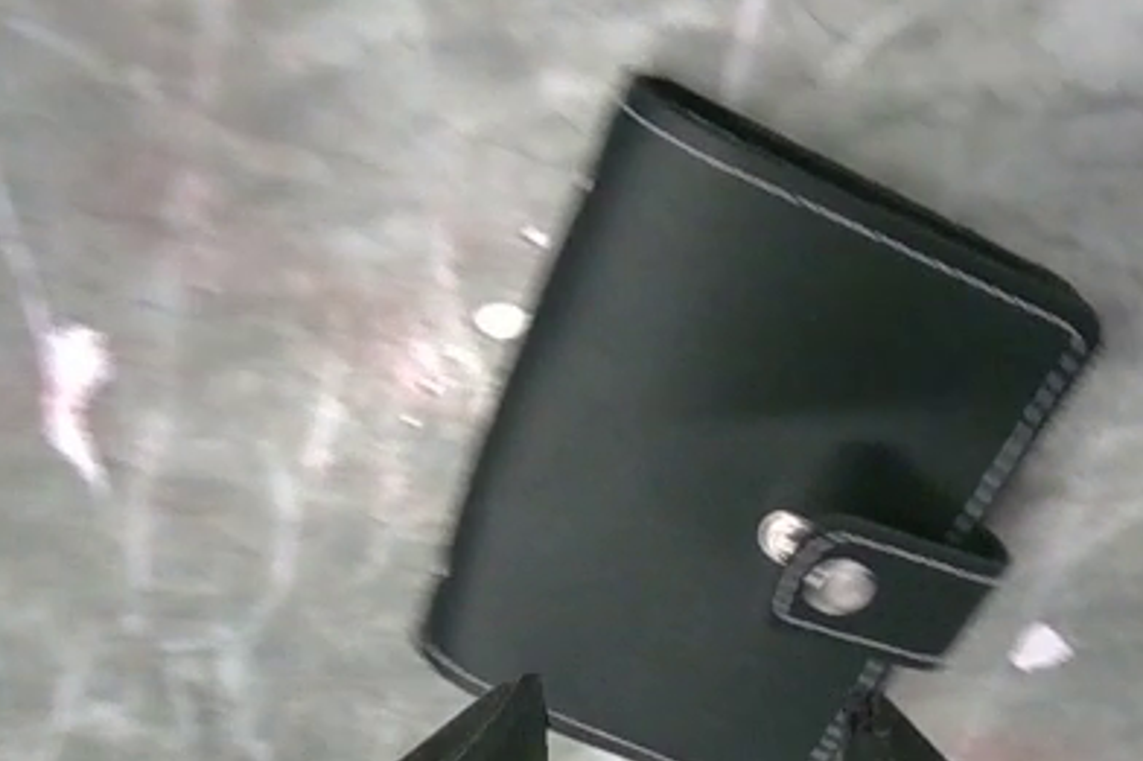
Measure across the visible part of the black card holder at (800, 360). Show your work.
True size ≈ 8.1 cm
Edge pixels: (513, 364), (1003, 568)
Size in pixels = sqrt((1003 - 513)^2 + (568 - 364)^2) = 531 px
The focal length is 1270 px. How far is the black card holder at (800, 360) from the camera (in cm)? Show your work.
Distance from the camera = focal length * true size / size in pixels = 1270 * 8.1 / 531 = 19.4 cm
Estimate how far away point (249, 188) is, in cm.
20.0
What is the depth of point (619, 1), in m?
0.178
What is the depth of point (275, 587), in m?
0.239
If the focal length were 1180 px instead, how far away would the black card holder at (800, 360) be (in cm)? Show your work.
Distance from the camera = focal length * true size / size in pixels = 1180 * 8.1 / 531 = 18.0 cm
